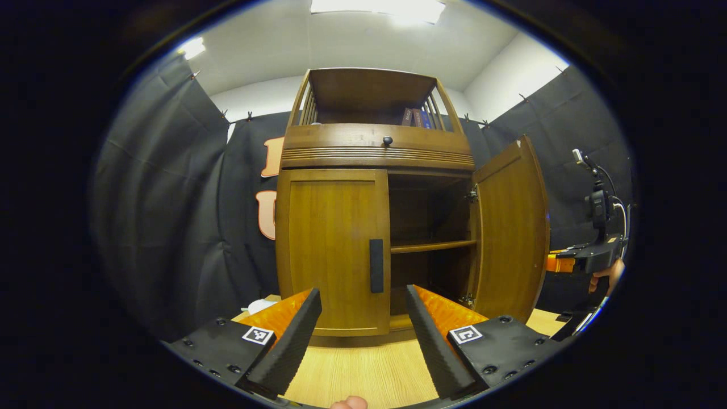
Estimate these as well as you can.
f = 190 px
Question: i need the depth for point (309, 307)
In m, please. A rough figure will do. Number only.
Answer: 0.12

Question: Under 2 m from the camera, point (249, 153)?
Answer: yes

